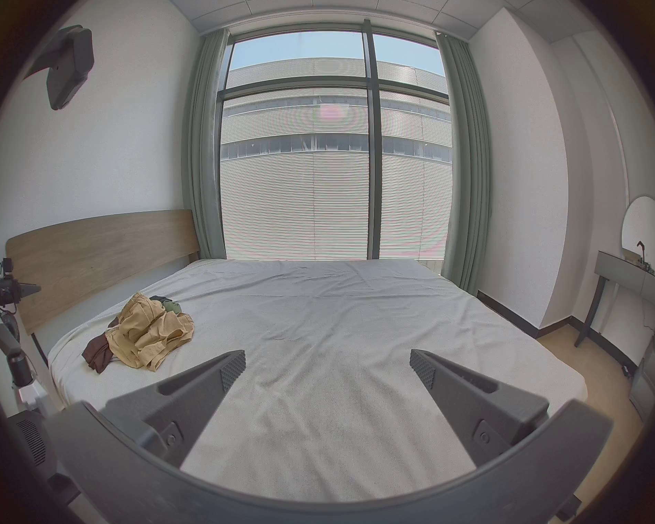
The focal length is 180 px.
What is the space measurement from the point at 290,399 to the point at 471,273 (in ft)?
5.94

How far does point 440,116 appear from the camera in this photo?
1220 mm

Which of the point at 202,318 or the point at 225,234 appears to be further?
the point at 225,234

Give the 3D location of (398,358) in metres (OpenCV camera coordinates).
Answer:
(0.194, 0.265, 0.433)

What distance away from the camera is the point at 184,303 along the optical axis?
0.71 metres

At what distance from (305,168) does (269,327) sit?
133.8cm

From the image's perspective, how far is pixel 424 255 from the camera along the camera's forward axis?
5.021 feet

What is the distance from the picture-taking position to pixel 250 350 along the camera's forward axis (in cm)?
47.7

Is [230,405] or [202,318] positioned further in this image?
[202,318]

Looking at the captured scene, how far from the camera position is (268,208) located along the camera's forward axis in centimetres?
150.0

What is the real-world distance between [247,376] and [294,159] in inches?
61.81

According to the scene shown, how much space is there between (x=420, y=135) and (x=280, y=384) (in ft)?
6.39

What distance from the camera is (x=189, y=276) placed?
1044mm

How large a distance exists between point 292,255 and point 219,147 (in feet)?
4.20

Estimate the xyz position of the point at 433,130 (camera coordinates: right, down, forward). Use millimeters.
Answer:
(977, -1215, 1258)

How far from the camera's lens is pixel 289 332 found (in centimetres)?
57.0

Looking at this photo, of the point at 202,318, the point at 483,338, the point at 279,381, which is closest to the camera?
the point at 279,381

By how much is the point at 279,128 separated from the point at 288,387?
1814mm

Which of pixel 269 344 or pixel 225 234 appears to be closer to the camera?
pixel 269 344

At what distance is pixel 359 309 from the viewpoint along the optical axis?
712mm

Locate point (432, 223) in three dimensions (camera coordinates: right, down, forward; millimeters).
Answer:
(953, -355, 1460)

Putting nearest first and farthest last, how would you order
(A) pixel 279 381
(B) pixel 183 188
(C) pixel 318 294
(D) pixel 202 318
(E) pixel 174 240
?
(A) pixel 279 381
(D) pixel 202 318
(C) pixel 318 294
(E) pixel 174 240
(B) pixel 183 188

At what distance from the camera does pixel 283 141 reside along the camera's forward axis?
1368 millimetres
